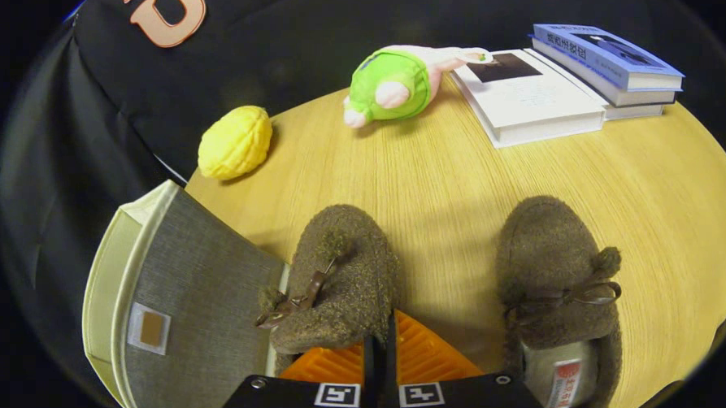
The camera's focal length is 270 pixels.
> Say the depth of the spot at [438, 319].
20.3 cm
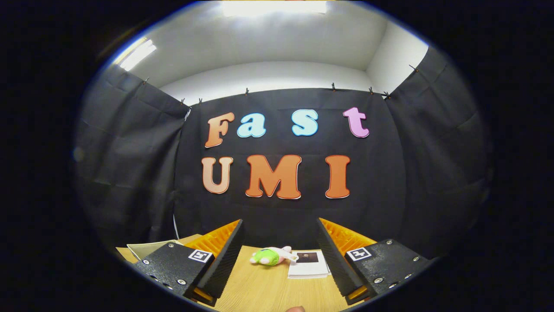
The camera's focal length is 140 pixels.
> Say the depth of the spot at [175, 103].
111.9 cm
